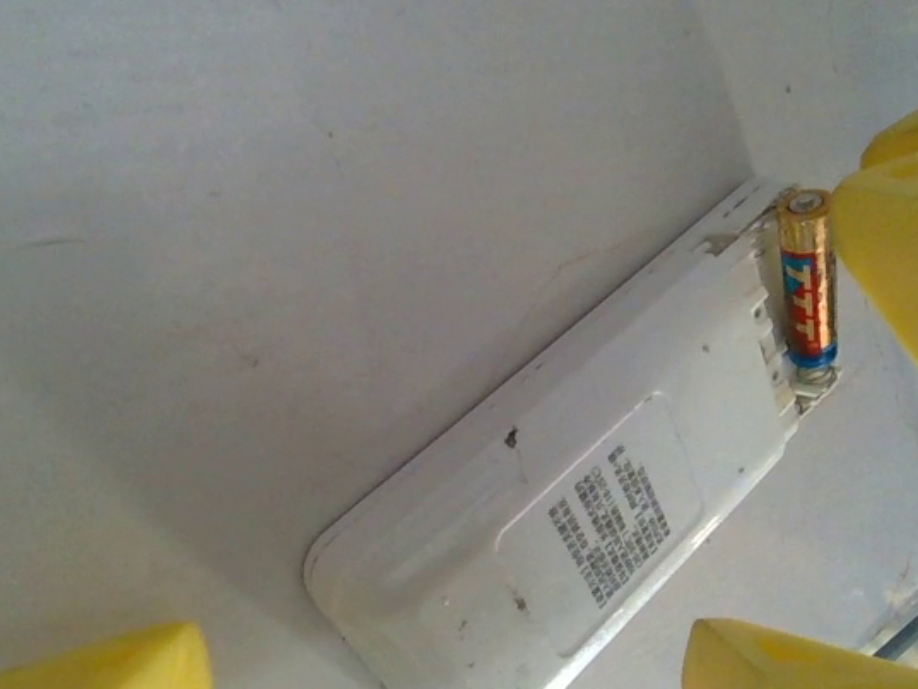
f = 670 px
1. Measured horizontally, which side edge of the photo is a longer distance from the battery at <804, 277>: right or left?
left
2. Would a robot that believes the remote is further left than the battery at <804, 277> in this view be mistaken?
no
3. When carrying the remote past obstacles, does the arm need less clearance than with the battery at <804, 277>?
no
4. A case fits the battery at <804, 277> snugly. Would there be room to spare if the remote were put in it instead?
no
